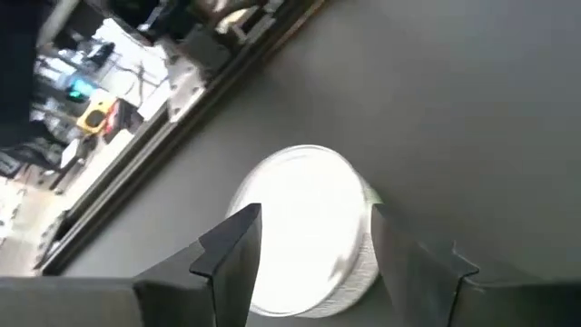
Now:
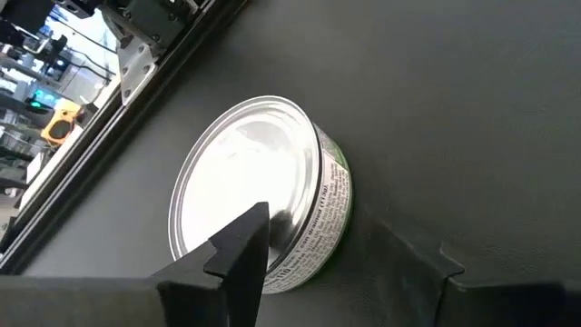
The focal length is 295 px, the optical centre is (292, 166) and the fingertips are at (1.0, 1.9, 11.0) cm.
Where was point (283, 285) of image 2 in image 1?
[323, 313]
